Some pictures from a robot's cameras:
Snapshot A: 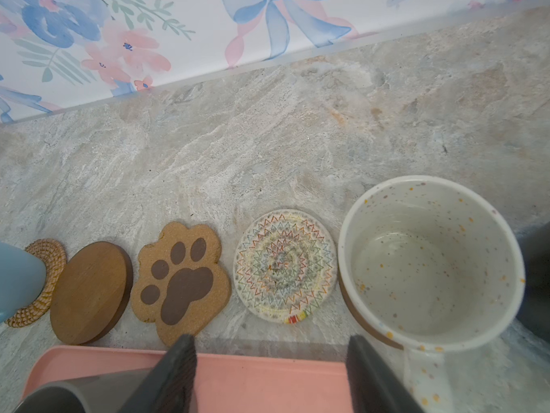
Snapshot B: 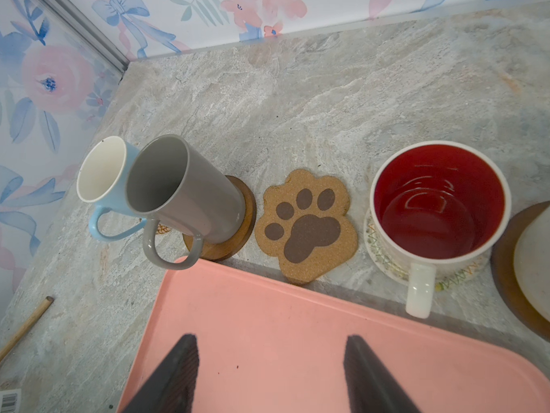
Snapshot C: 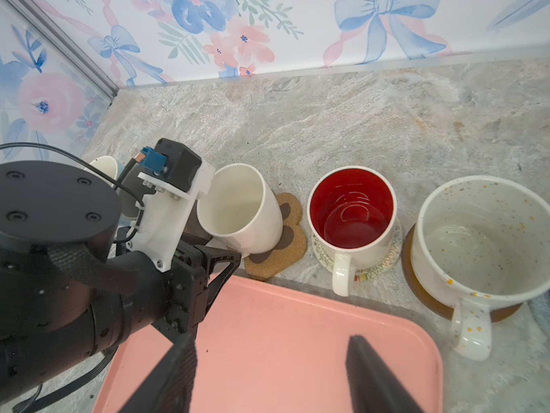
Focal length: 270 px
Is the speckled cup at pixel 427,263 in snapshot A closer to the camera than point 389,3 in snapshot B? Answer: yes
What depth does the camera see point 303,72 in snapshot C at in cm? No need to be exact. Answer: ~49 centimeters
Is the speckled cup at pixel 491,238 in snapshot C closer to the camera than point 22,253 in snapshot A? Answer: yes
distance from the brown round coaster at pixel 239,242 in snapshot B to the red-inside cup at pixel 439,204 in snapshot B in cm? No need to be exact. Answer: ~21 centimeters
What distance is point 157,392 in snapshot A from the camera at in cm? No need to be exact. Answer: ~7 centimeters
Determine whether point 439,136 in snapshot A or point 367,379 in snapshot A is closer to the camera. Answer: point 367,379 in snapshot A
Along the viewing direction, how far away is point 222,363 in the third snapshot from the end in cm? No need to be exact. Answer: ~26 centimeters
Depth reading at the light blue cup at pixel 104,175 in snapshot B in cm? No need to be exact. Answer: ~36 centimeters
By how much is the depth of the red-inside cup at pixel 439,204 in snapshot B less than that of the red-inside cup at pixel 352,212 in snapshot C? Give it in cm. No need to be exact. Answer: 8 centimeters
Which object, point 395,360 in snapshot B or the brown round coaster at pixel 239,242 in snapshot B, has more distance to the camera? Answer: the brown round coaster at pixel 239,242 in snapshot B
